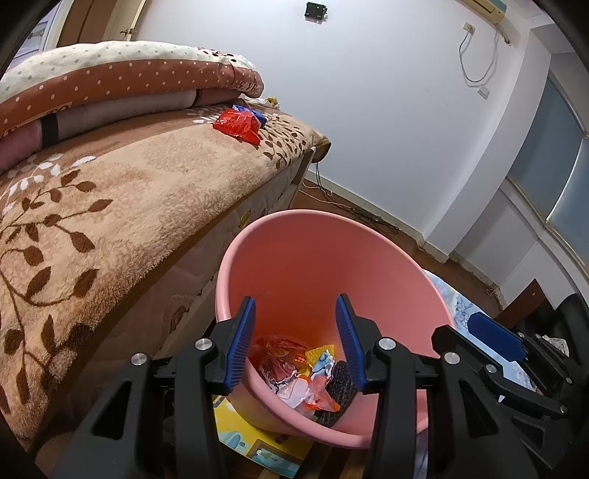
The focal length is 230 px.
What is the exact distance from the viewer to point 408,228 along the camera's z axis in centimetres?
162.4

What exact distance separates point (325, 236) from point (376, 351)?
18.0 centimetres

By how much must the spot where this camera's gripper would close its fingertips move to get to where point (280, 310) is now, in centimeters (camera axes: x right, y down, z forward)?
(-1.9, 5.4, 16.2)

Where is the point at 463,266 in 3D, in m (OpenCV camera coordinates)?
(1.599, 0.224, 1.714)

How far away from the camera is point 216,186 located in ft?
0.838

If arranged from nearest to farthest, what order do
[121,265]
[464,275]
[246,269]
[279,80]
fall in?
[121,265], [246,269], [279,80], [464,275]

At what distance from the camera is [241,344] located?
0.086m

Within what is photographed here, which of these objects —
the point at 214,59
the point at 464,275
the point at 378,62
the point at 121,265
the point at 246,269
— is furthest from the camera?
the point at 464,275

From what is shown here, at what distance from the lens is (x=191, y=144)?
0.283 metres

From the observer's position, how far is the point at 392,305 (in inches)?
9.53

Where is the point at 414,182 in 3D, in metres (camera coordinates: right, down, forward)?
(0.870, -0.442, 1.446)

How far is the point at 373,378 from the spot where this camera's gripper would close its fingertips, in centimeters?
7.3

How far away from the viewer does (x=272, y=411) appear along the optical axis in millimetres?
85

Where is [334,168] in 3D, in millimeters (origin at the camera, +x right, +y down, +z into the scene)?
(290, -543, 1579)

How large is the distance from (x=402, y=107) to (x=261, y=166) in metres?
1.384

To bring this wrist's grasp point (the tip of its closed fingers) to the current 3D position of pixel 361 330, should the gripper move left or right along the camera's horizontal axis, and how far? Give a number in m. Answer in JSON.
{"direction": "right", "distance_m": 0.028}

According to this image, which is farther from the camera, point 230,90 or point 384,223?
point 384,223

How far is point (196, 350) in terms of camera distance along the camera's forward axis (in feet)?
0.232

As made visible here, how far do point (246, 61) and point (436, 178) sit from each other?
1467 millimetres

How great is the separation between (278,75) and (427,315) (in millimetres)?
1697

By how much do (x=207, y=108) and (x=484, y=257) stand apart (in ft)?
7.803

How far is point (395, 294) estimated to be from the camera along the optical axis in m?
0.242

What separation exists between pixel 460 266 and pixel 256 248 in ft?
7.268

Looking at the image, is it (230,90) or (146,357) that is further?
(230,90)

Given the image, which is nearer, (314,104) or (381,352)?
(381,352)

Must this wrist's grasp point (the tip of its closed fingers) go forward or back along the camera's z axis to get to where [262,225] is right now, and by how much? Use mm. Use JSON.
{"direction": "forward", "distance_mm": 57}

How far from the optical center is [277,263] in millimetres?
237
